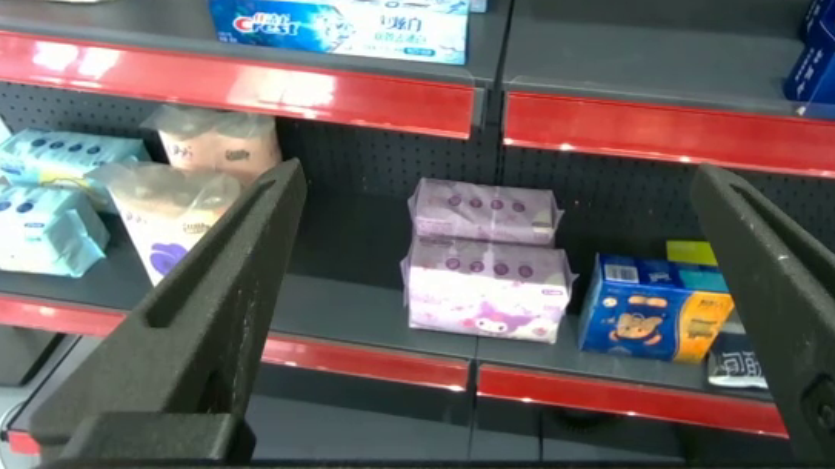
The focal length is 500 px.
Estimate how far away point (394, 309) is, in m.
0.688
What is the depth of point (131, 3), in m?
0.441
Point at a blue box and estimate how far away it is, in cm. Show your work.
Location: (657, 305)
Edge pixels: (586, 301), (727, 317)
Apparent span = √((727 − 586)² + (317 − 301)²) = 142 px
Actual span ≈ 16.5 cm
Distance = focal length × actual span / apparent span = 500 × 16.5 / 142 = 58.1 cm
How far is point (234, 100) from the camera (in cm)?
39.2
